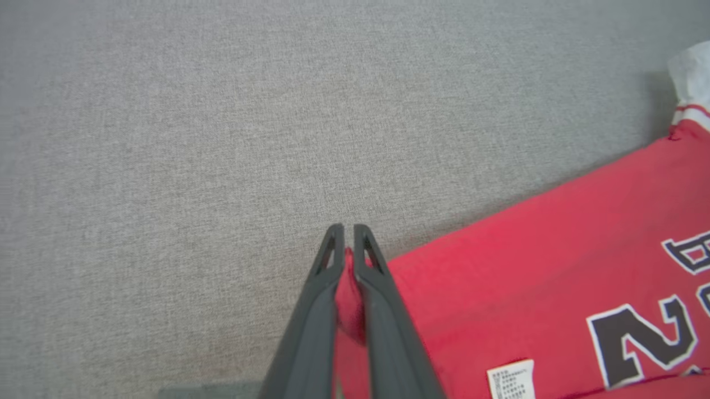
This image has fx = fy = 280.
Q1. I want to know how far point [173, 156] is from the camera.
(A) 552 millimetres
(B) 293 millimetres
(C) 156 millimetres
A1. C

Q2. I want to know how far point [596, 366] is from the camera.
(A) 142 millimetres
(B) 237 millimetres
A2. A

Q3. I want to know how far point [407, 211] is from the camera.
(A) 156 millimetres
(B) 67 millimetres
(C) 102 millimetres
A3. A

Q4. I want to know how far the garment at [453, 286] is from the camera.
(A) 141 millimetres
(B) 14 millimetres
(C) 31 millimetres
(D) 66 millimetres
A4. A

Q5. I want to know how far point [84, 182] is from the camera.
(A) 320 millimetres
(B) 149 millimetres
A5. B

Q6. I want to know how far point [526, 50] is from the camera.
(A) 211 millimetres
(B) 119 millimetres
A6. A

